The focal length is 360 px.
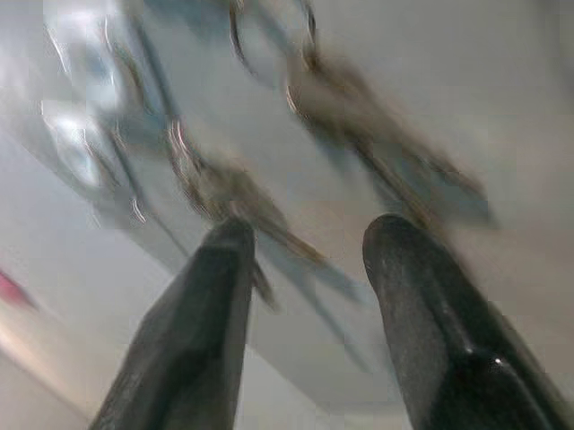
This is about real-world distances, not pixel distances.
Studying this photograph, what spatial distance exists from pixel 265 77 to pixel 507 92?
0.064 metres

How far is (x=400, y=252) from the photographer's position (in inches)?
3.12

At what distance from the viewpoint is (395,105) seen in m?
0.093

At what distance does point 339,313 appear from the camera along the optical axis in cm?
17.2

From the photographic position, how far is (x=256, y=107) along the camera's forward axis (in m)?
0.120

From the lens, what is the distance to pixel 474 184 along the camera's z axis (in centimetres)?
9.6

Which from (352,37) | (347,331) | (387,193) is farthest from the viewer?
(347,331)

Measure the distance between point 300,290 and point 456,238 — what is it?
0.278ft

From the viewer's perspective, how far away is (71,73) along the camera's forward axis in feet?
0.521

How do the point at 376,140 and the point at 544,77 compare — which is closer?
the point at 544,77

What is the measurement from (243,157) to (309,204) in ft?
0.103

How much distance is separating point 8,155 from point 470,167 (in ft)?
1.019

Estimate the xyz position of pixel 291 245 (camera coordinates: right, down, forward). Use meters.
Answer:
(0.002, 0.015, 0.157)

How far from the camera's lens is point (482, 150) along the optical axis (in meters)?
0.090

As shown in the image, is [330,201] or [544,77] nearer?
[544,77]

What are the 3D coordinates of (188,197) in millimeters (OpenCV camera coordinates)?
(-47, -6, 174)

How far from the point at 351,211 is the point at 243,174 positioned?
0.048 m

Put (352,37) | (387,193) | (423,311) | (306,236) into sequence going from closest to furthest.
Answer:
(423,311) → (352,37) → (387,193) → (306,236)

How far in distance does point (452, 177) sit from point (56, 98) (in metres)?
0.186

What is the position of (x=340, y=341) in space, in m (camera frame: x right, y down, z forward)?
(0.028, 0.067, 0.187)

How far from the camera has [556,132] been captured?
0.080 m

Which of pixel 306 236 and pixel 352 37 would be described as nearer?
pixel 352 37

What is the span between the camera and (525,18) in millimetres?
70
